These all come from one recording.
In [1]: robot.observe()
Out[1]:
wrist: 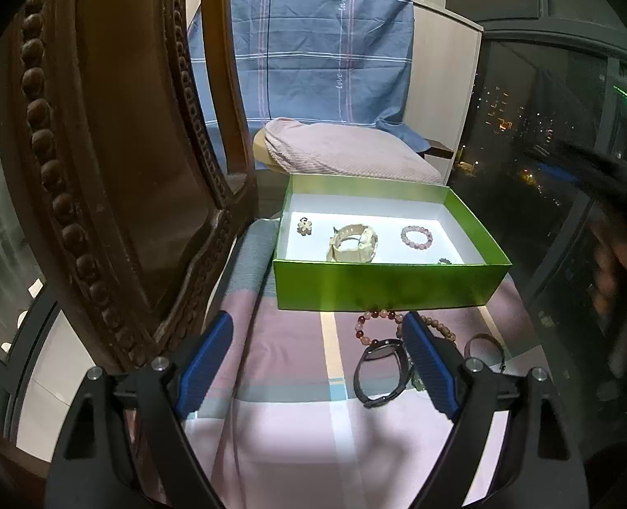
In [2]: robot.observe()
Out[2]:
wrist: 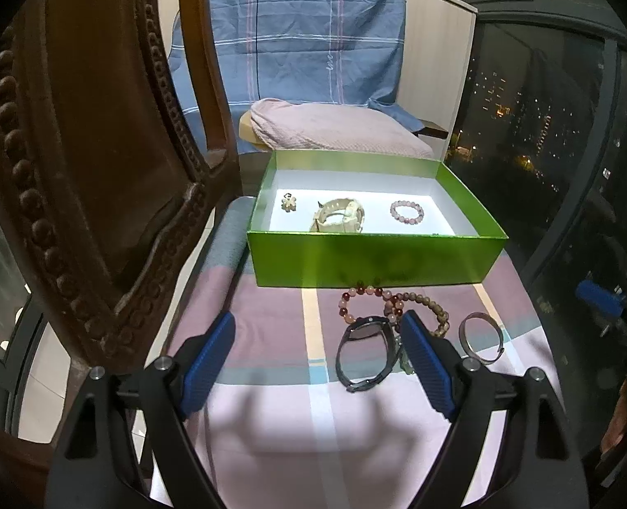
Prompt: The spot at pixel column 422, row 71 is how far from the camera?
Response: It's about 81.7 cm away.

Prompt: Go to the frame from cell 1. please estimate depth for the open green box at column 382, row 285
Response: Depth: 24.6 cm.

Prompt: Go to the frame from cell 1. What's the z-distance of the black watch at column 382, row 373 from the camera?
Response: Around 21.7 cm.

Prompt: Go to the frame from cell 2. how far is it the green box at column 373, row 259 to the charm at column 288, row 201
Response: Close to 17.0 cm.

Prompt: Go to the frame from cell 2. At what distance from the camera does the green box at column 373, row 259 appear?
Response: The green box at column 373, row 259 sits about 23.3 cm away.

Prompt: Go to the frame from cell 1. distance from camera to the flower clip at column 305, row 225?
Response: It's 37.2 cm away.

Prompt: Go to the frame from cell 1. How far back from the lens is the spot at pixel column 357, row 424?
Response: 17.9 cm or so.

